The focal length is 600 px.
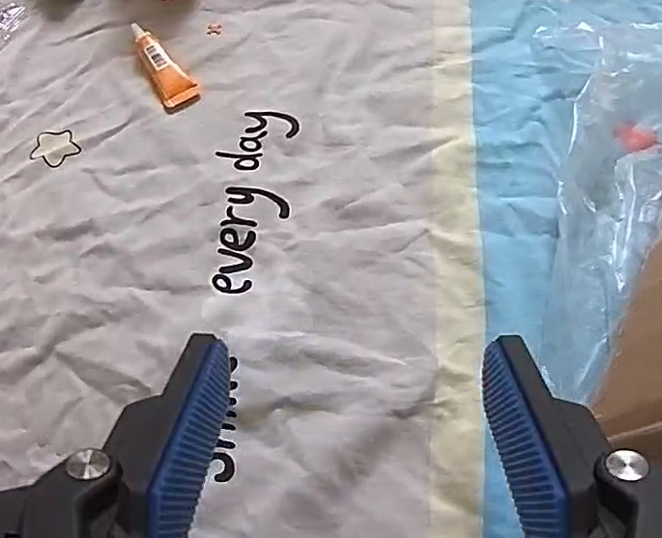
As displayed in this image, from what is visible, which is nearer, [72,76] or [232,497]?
[232,497]

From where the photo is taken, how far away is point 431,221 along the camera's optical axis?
0.32m

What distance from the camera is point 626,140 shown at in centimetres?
33.7

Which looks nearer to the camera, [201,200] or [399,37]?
[201,200]

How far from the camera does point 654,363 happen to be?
21.6 centimetres

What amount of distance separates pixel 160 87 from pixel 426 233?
183 millimetres

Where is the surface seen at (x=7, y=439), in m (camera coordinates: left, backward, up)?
(0.168, -0.269, -0.093)

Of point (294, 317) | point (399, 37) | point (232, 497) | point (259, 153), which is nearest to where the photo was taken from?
point (232, 497)

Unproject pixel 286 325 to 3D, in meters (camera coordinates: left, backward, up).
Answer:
(0.022, -0.296, -0.029)

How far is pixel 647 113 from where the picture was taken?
1.108 feet

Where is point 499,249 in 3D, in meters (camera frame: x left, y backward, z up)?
(-0.091, -0.315, 0.010)

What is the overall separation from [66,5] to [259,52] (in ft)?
0.53

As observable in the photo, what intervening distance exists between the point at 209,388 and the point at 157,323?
197 millimetres

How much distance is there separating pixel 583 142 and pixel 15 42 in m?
0.39

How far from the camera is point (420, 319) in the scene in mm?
299

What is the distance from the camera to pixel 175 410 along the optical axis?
96 mm

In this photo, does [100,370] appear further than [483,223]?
No

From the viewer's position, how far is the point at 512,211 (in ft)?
1.06

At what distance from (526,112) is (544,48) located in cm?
6.2

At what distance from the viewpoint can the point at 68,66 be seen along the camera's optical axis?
0.36 m

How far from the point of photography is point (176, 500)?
84mm

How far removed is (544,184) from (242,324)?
0.621 feet

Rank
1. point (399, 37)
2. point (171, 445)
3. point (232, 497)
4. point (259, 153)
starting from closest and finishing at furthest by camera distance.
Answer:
point (171, 445), point (232, 497), point (259, 153), point (399, 37)
